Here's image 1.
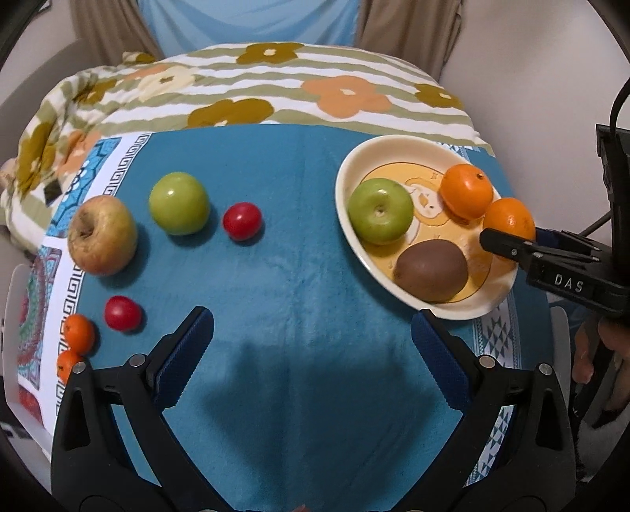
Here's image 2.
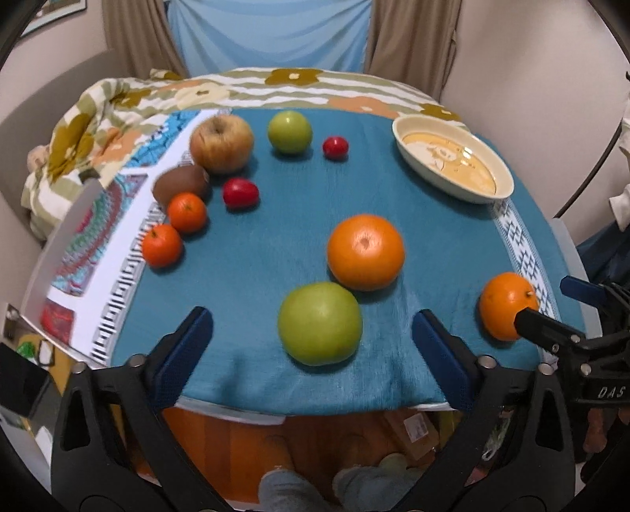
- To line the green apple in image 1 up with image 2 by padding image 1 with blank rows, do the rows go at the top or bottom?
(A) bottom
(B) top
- (B) top
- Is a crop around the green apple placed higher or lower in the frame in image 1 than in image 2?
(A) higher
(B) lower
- (A) higher
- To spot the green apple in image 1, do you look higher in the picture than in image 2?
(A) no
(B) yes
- (B) yes
